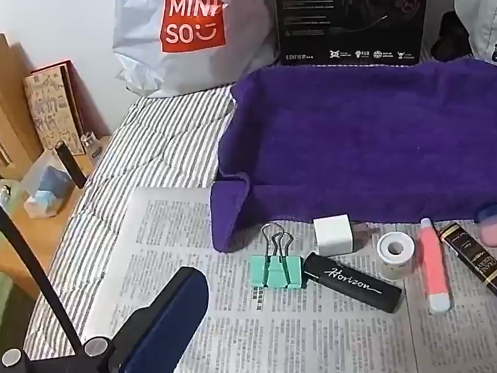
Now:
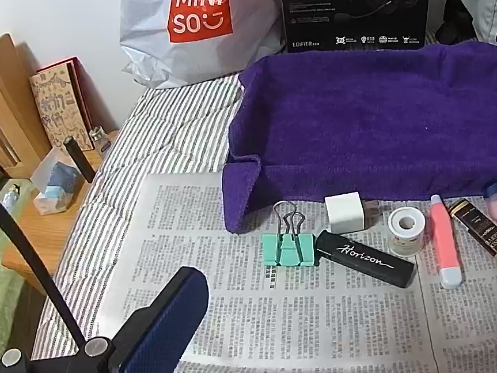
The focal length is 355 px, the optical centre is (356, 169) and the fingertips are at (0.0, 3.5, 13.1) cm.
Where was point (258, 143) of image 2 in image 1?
[248, 160]
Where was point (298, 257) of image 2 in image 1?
[285, 279]
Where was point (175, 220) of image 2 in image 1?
[164, 236]
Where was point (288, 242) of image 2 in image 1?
[275, 264]
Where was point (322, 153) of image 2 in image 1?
[312, 173]
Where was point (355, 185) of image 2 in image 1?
[345, 207]
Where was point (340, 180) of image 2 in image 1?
[330, 201]
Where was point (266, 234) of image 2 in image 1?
[254, 254]
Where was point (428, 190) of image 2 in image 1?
[419, 213]
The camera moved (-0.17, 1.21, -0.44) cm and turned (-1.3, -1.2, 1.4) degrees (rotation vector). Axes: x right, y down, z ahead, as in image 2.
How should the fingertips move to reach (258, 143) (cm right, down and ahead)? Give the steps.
Same point in image 1: (248, 160)
Lens distortion: small
Corrected for the turn = (248, 160) rotated by (1.3, 1.2, -1.4) degrees = (256, 155)
Disparity in y = 155 - 143 = 12 px
Pixels from centre = 155 - 169 = -14 px
Depth = (focal length * move down - pixels from centre * move ahead) / disparity = (355 * 1.21 - (-14) * (-0.44)) / 12 = (429.55 - 6.16) / 12 = 423.39 / 12 = 35.3 cm
Right of the camera: about -10.0 cm
Down from the camera: about -2.7 cm
From the fingertips = (right, down, depth) - fingertips = (-10.0, -2.7, 35.3) - (0.0, 3.5, 13.1) = (-10.0, -6.2, 22.2) cm
Between the fingers? no
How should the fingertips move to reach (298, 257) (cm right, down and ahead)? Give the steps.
Same point in image 1: (285, 279)
Lens distortion: too large to triangulate
Estimated depth: about 27.2 cm
Right of the camera: about -4.6 cm
Down from the camera: about 6.9 cm
From the fingertips = (right, down, depth) - fingertips = (-4.6, 6.9, 27.2) - (0.0, 3.5, 13.1) = (-4.6, 3.4, 14.1) cm
Between the fingers? no
